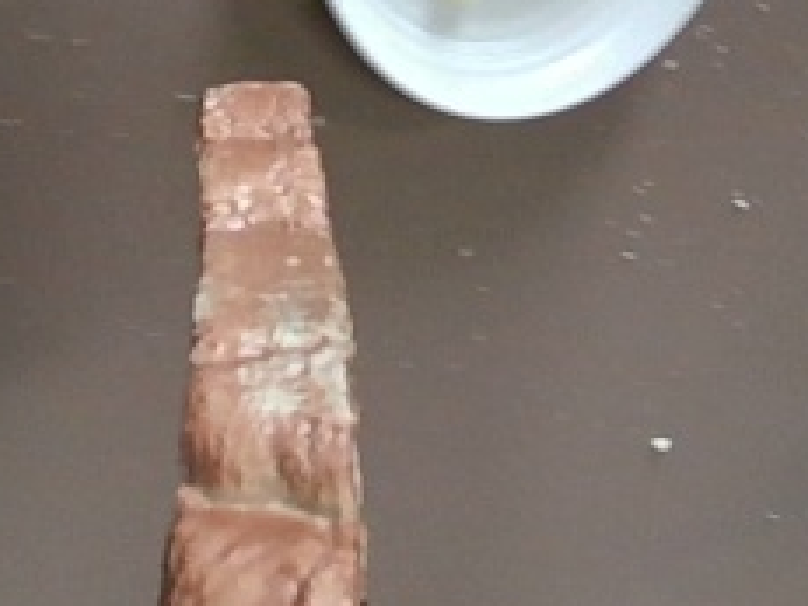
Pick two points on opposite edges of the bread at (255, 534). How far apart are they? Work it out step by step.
Actual span ≈ 1.8 cm
Endpoints: (174, 528), (366, 543)
Span in pixels = √((366 - 174)² + (543 - 528)²) = 193 px
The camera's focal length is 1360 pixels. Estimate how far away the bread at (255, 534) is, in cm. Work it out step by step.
Depth = focal length × actual span / span in pixels = 1360 × 1.8 / 193 = 12.7 cm
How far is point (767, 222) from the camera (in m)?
0.64
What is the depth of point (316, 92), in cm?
47.4
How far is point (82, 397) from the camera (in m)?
0.47
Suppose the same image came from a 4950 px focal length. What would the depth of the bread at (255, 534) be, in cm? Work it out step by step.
Depth = focal length × actual span / span in pixels = 4950 × 1.8 / 193 = 46.2 cm
